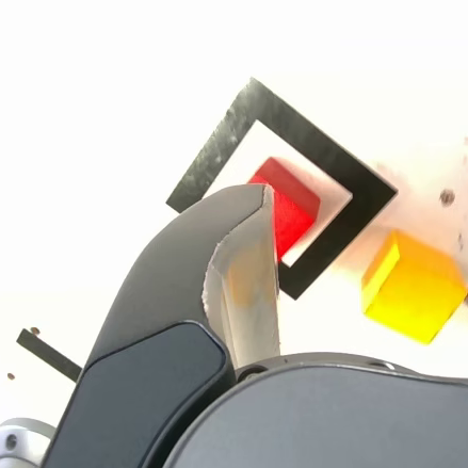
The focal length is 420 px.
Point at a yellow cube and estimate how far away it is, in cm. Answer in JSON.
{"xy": [413, 283], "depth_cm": 21.1}
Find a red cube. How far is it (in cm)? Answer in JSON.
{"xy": [296, 203], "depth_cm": 21.0}
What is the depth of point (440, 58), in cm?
20.7
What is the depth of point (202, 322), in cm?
7.2
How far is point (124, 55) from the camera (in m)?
0.238
